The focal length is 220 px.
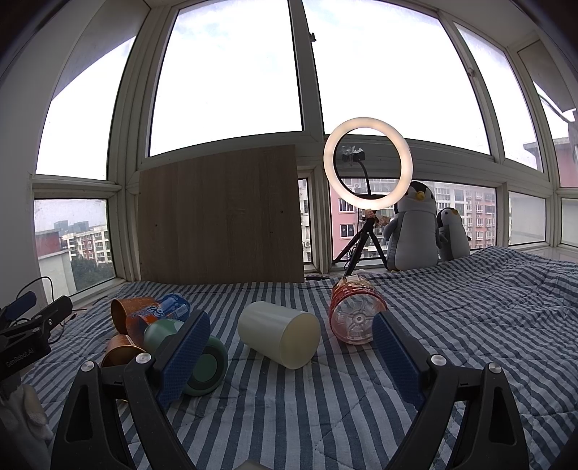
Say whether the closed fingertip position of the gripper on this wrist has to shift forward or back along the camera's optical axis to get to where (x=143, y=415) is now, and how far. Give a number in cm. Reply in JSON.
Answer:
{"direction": "back", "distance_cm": 9.0}

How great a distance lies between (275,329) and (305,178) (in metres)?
0.55

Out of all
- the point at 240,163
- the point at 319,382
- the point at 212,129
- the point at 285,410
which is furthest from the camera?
the point at 212,129

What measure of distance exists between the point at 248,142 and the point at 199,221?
29.0cm

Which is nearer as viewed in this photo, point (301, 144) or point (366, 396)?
point (366, 396)

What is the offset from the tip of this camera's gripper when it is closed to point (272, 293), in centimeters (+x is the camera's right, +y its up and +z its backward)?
(-4.3, -6.3, -39.0)

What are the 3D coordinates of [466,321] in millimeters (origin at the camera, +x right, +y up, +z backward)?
(295, -119, -272)

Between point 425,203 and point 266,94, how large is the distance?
0.64 metres

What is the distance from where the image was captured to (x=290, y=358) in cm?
23.6

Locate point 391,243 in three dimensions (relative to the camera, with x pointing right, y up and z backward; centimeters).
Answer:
(32.1, 2.2, -65.7)

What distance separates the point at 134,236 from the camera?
0.69 m

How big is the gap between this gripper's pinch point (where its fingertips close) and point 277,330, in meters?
0.12

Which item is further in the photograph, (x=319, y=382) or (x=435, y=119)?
(x=435, y=119)

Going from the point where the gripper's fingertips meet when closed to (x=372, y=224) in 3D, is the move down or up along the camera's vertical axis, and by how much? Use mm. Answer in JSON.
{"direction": "up", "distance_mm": 111}

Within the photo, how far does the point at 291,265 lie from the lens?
2.011ft

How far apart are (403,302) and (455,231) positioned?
1.445 ft

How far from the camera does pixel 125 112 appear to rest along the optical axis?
0.58 metres

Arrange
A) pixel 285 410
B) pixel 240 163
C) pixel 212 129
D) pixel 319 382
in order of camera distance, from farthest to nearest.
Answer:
pixel 212 129
pixel 240 163
pixel 319 382
pixel 285 410

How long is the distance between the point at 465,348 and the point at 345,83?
33.46 inches

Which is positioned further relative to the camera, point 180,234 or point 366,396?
point 180,234

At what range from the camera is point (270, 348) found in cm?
23.9

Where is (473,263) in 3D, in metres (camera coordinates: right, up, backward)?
(0.564, -0.037, -0.513)

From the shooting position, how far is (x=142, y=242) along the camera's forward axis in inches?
24.84

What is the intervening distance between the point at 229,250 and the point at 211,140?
0.39 m

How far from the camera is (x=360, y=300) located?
279mm

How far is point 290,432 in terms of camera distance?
147 mm

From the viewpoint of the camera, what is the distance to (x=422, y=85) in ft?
2.02
